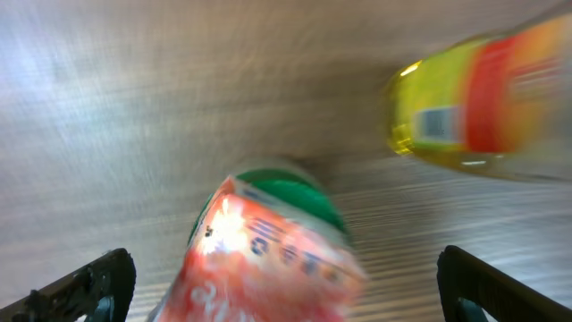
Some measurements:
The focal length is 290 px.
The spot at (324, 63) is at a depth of 186 mm.
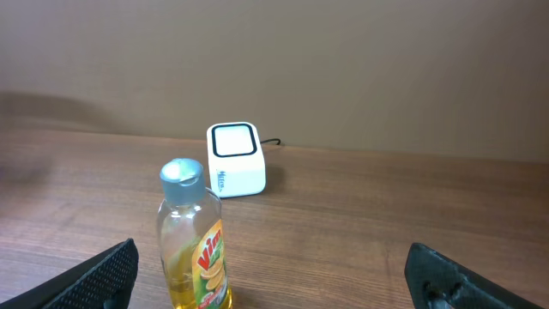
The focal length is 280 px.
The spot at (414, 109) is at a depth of 557 mm.
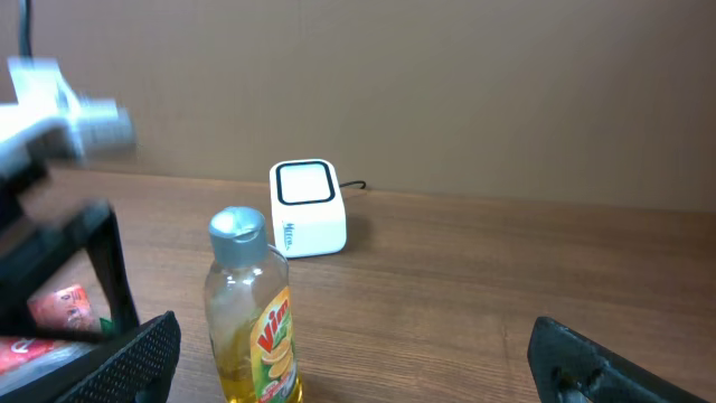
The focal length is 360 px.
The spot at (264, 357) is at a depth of 222 mm.
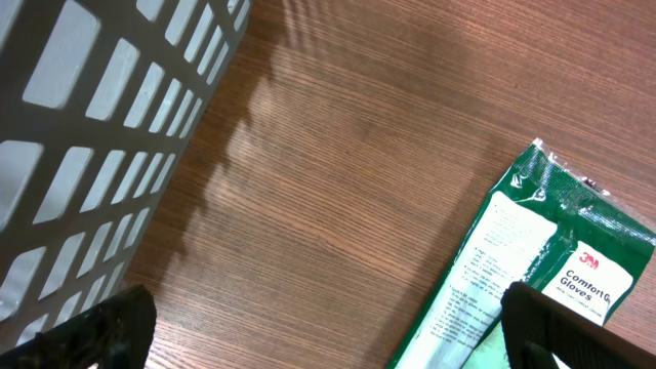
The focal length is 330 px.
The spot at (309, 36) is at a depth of 252 mm.
